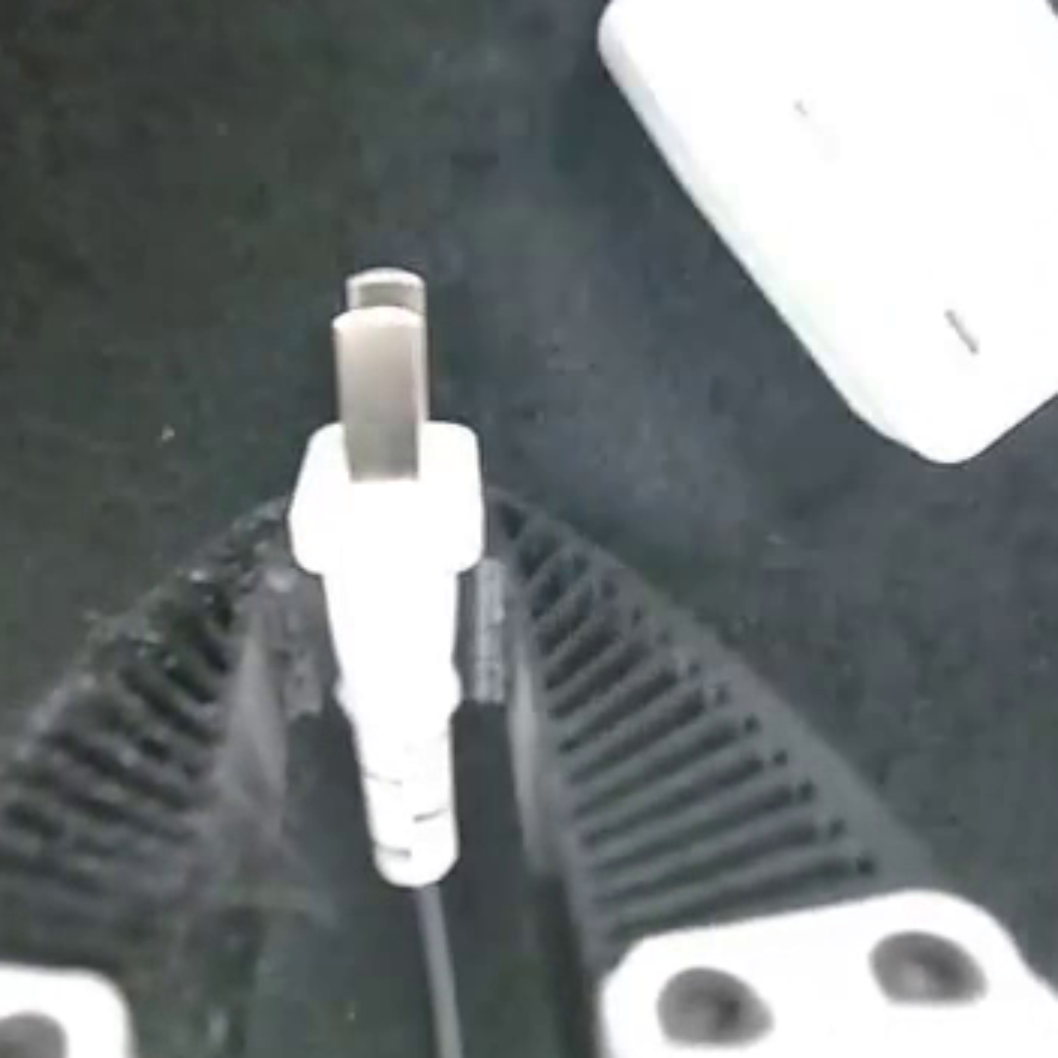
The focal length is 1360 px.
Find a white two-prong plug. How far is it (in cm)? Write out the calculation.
Location: (386, 470)
Endpoints: (386, 272), (386, 876)
Size in pixels = 876 - 272 = 604 px
True size ~ 5.7 cm
Depth = focal length * true size / size in pixels = 1360 * 5.7 / 604 = 12.8 cm
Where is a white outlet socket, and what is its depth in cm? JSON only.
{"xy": [906, 139], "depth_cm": 11.6}
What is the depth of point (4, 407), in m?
0.129
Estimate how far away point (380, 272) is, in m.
0.130
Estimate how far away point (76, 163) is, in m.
0.125
